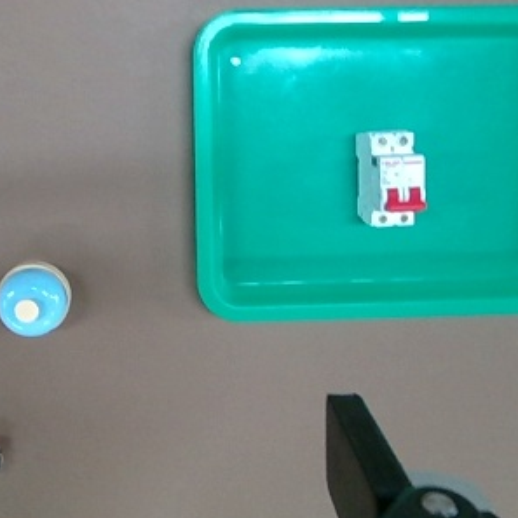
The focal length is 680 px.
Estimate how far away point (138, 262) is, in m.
0.602
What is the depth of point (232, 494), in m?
0.630
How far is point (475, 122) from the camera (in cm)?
59.1
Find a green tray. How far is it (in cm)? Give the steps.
Pixel: (487, 82)
Edges: (389, 9), (396, 316)
Span in the image = √((396 - 389)² + (316 - 9)²) = 307 px
Physical span ≈ 26.3 cm
Distance = focal length · physical span / span in the image = 680 · 26.3 / 307 = 58.3 cm
